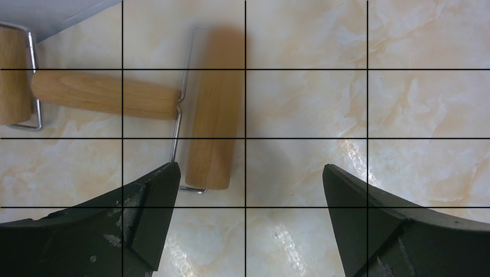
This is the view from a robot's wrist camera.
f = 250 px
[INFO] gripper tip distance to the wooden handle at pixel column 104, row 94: 4 inches
